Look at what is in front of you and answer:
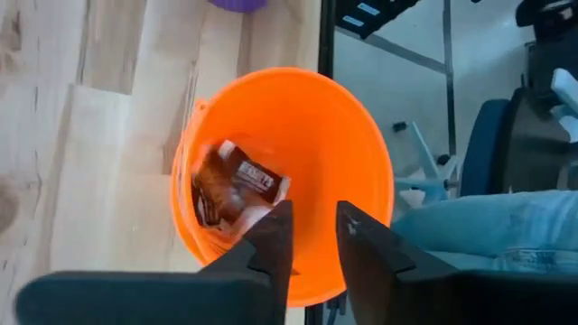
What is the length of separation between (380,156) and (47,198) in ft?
0.805

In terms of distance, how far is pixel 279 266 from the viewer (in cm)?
6.6

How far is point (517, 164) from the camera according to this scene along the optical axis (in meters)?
1.041

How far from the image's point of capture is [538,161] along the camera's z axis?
112.0 centimetres

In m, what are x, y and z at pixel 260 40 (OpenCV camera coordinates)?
(-0.032, -0.133, 0.309)

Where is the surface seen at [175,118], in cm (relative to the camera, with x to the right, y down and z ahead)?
(-10.3, -4.1, 26.0)

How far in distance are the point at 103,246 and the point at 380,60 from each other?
1.699 meters

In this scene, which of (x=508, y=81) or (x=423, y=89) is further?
(x=508, y=81)

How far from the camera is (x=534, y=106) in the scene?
1142 millimetres

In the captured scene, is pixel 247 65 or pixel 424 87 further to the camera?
pixel 424 87

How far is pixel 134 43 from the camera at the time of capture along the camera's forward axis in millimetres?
250

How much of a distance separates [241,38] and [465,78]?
7.382ft

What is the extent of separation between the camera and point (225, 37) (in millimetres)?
291

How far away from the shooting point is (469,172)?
1.065 metres

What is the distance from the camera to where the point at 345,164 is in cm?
23.0

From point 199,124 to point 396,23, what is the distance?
6.400ft

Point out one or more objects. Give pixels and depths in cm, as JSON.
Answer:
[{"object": "orange basket", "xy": [362, 135], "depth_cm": 21.6}]

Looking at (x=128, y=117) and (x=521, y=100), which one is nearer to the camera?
(x=128, y=117)
